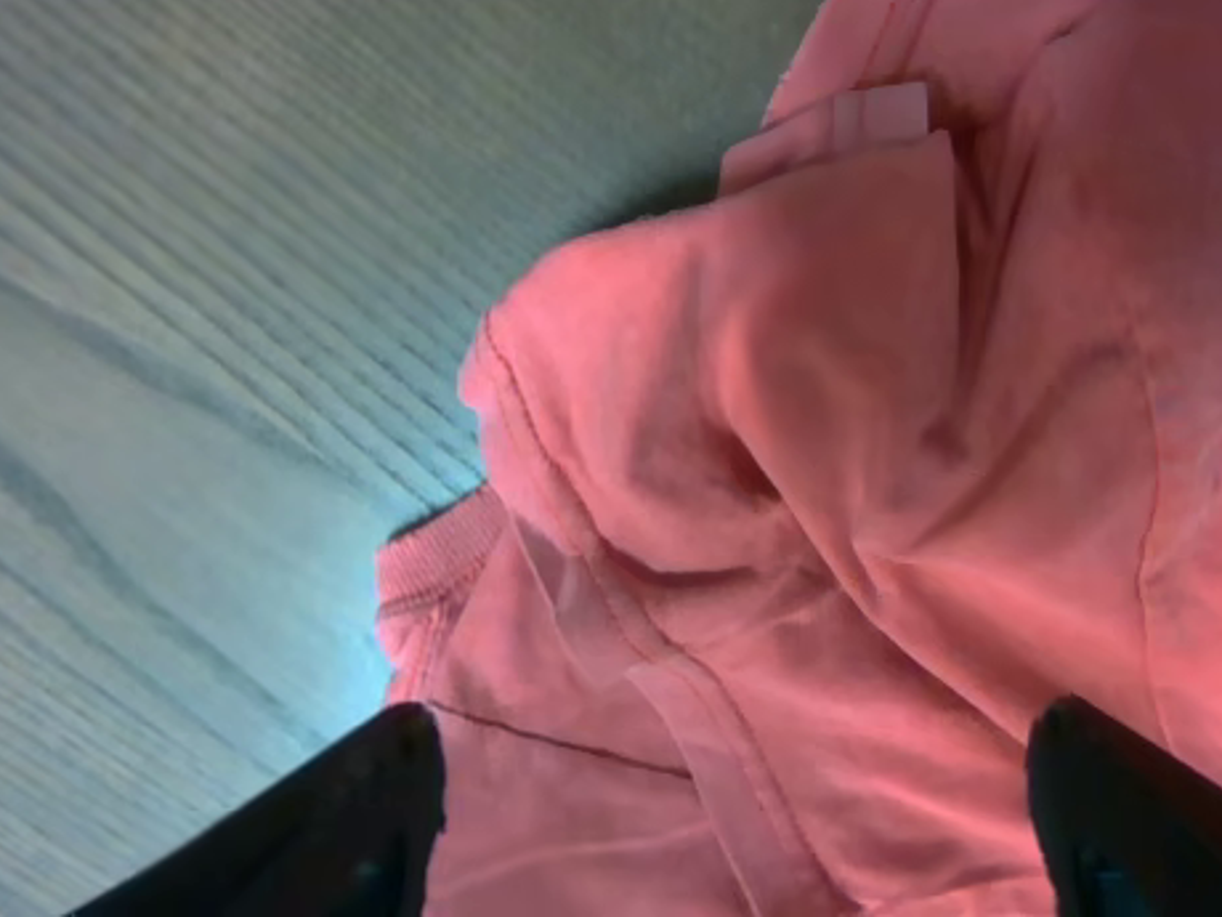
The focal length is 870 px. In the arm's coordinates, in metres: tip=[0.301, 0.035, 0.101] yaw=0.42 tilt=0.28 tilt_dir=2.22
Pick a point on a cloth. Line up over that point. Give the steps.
Cloth: at (957, 453)
Where the gripper would land: (759, 523)
Offset right in the picture: about 0.040 m
Offset up in the picture: about 0.016 m
Picture right, in the arm's axes = (cos(yaw), sin(yaw)) = (cos(0.42), sin(0.42)) = (0.913, 0.408)
Picture up, in the arm's axes = (-sin(yaw), cos(yaw)) = (-0.408, 0.913)
Move = offset right * picture right + offset up * picture up = 0.040 * (0.913, 0.408) + 0.016 * (-0.408, 0.913) = (0.030, 0.031) m
Target = tip + move = (0.301, 0.035) + (0.030, 0.031) = (0.331, 0.066) m
Length of the move = sqrt(0.030^2 + 0.031^2) = 0.043 m
Already lined up (within 0.02 m)? 0.043 >= 0.02, so no
